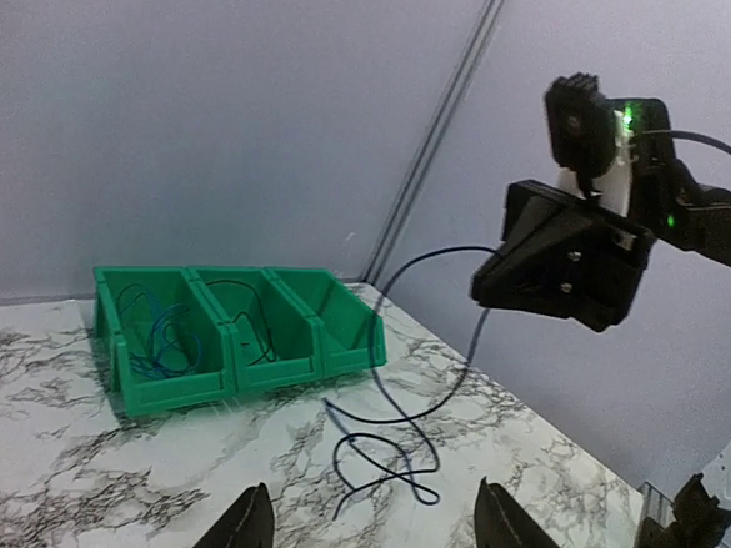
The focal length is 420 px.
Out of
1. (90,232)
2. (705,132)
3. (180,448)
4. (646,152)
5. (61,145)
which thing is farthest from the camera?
(705,132)

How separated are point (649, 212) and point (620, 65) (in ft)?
1.728

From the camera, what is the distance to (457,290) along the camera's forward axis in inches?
32.86

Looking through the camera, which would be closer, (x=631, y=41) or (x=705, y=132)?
(x=705, y=132)

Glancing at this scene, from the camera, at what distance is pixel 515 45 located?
734 millimetres

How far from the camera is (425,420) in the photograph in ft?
1.789

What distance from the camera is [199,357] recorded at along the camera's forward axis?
43.8 cm

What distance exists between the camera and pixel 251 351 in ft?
1.752

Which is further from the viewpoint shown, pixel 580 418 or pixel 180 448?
pixel 580 418

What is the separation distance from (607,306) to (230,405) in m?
0.381

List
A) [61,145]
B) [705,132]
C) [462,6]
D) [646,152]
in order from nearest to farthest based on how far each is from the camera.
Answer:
[646,152] < [61,145] < [705,132] < [462,6]

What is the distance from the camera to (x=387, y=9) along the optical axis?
604 mm

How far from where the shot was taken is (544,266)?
23.1 cm

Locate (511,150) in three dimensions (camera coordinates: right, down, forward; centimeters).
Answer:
(28.0, -23.9, 75.6)

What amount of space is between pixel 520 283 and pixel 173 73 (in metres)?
0.463

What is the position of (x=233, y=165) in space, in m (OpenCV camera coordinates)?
(-0.192, -0.158, 0.580)

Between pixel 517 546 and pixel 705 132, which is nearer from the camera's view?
pixel 517 546

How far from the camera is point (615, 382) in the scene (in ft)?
2.064

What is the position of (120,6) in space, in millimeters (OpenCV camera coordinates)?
(-273, -300, 352)

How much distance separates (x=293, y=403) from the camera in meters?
0.478

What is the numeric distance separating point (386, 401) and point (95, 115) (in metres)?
0.521

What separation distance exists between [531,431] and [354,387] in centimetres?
30.7

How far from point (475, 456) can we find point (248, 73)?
597mm
